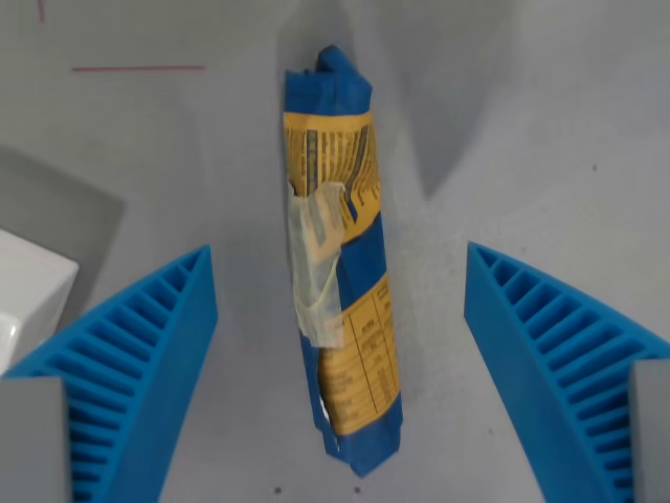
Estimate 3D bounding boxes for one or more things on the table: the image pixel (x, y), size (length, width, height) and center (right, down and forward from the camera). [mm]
blue and yellow wrapper: [354, 387], [151, 33, 36], [4, 8, 229] mm

